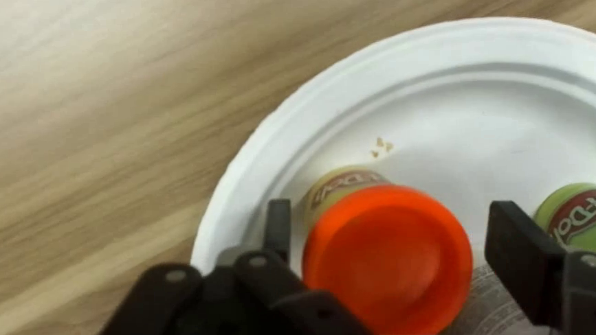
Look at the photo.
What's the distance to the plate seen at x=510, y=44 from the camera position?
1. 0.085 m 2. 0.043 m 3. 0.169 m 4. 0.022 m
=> 3
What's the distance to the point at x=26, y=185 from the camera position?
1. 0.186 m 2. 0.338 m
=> 1
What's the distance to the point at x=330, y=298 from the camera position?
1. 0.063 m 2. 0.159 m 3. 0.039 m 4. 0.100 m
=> 4
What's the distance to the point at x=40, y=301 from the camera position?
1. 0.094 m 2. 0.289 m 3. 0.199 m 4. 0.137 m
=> 3
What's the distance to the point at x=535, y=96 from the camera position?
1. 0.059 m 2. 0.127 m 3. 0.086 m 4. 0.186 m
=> 4
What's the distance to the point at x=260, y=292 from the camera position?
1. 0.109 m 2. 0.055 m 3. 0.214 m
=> 1
